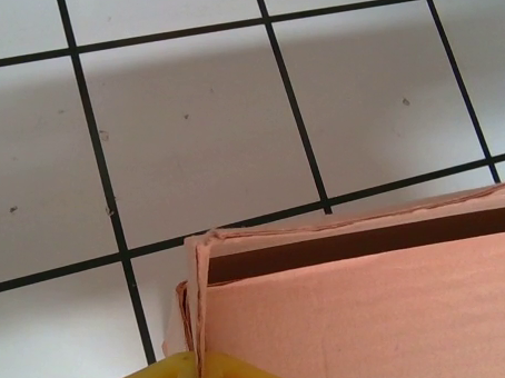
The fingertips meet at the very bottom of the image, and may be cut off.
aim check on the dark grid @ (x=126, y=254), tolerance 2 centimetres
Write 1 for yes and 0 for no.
0

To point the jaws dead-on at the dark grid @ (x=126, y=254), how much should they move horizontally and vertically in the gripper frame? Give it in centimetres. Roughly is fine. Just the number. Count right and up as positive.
-3, -3

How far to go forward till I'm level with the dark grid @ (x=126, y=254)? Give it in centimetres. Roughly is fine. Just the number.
10

